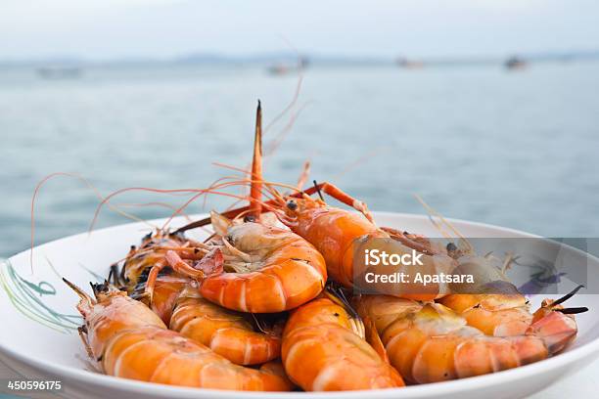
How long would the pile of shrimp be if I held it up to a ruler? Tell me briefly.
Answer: 0.250 m or so.
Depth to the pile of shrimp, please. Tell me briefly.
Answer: It's about 0.515 m away.
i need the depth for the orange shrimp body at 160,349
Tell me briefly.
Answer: Estimated at 0.472 m.
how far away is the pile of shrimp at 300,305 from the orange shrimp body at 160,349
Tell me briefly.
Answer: It comes to 0.078 m.
